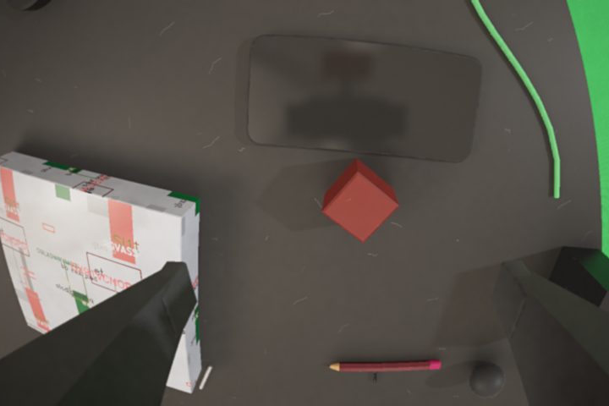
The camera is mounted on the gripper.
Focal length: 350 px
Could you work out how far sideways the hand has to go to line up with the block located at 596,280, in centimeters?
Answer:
right 20.1cm
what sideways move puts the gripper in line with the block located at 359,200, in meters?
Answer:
right 0.010m
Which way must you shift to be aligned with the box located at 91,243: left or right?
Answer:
left
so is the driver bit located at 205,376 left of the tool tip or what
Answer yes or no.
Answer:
yes
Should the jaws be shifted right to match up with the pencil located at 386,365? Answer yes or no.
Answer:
yes
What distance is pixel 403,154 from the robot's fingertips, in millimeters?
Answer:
152mm
